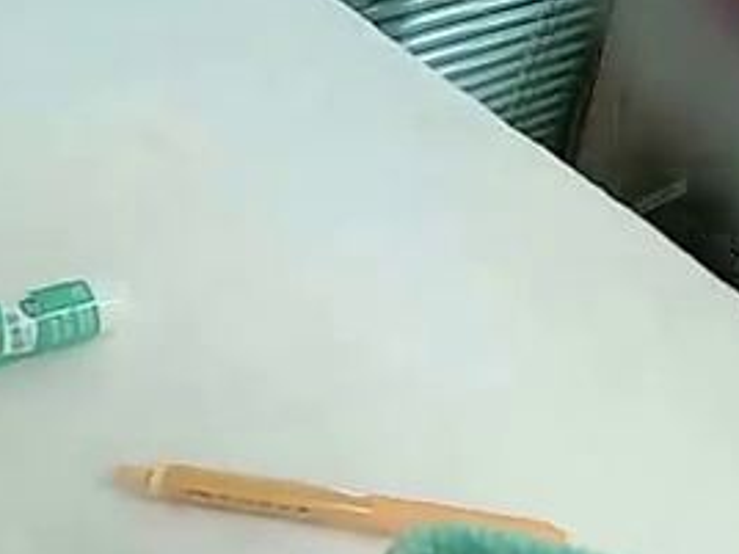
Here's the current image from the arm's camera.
Operator: Which is nearer in depth, pixel (630, 530) or pixel (26, 45)? Reply in plain English.
Robot: Of pixel (630, 530) and pixel (26, 45), the lower depth value goes to pixel (630, 530).
Operator: What is the true 3D distance from pixel (62, 213) to pixel (26, 219)? Reply in plain English.
Robot: The estimated distance from pixel (26, 219) to pixel (62, 213) is 0.4 inches.
Operator: How far away does pixel (230, 472) sit from the point where this was shot? Reply in plain English.
Robot: From the lens, pixel (230, 472) is about 11.7 inches away.
Operator: Tell me the distance between the camera and pixel (26, 219). Reply in plain English.
Robot: The distance from the camera to pixel (26, 219) is 13.0 inches.
Operator: distance camera pixel (62, 213)
Reply in plain English.
Robot: From the lens, pixel (62, 213) is about 13.1 inches away.
Operator: What's the depth of pixel (244, 453) in this frame? Reply in plain English.
Robot: Along the camera's viewing axis, pixel (244, 453) is 11.9 inches out.
Operator: What's the distance between pixel (376, 288) and pixel (244, 453)? Reply in plain English.
Robot: The vector from pixel (376, 288) to pixel (244, 453) has a length of 2.5 inches.
